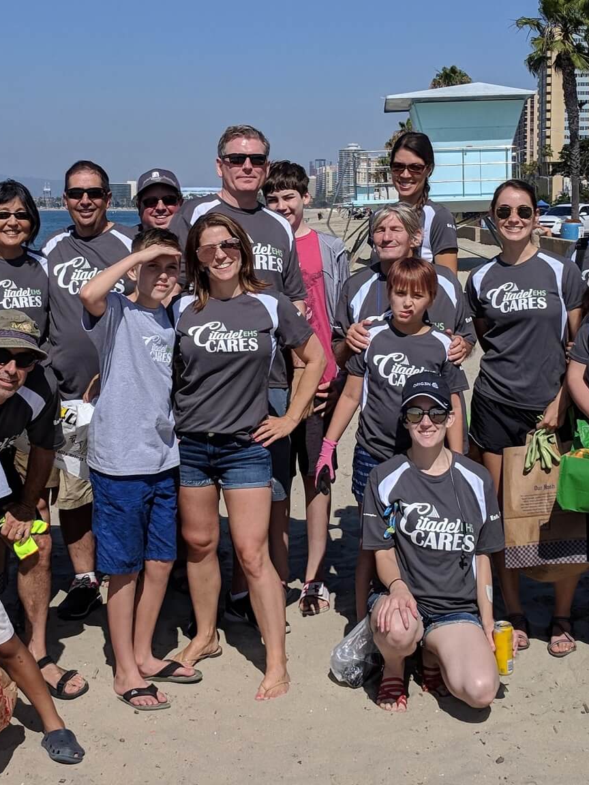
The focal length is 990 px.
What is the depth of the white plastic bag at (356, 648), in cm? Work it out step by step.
Edge pixels: (369, 621), (330, 675)
Real size ~ 31.1 cm
Size in the image = sqrt((369 - 330)**2 + (675 - 621)**2) = 67 px
Depth = focal length * real size / size in the image = 990 * 31.1 / 67 = 459.5 cm
